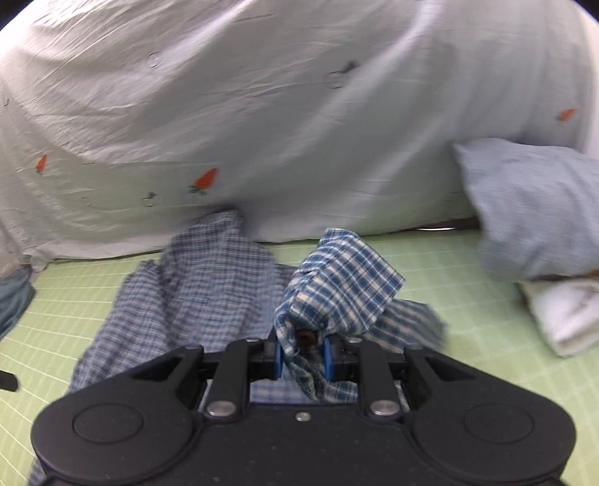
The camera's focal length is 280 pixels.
The distance of the pale blue pillow near (531, 209) from the spot at (391, 47) is about 273 mm.
In the depth comparison of the spot at (291, 104) and the pale blue pillow near (531, 209), the closer one is the pale blue pillow near (531, 209).
Of the spot at (342, 216) and the spot at (391, 47), the one in front from the camera's view is the spot at (391, 47).
Between the spot at (108, 322) and the spot at (463, 242), the object deeper in the scene is the spot at (463, 242).
From where the picture was taken, the spot at (355, 54) is about 296 mm away.
